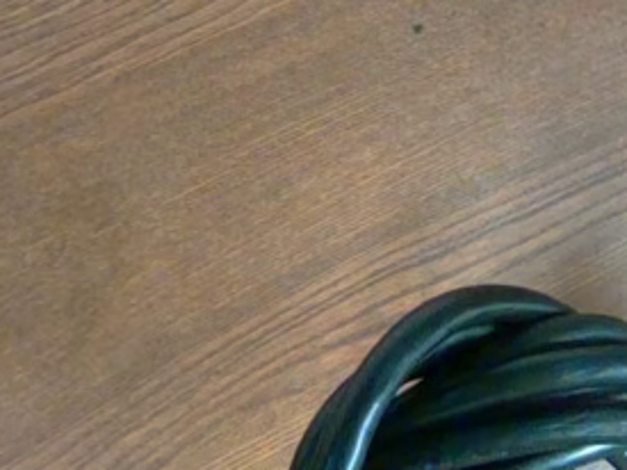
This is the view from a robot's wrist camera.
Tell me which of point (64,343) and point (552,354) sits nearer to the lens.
Point (552,354).
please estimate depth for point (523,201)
37.6 cm.
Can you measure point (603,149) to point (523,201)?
5.3 cm.
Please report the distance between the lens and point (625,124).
38.8 cm.
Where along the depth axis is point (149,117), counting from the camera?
35.4 cm.
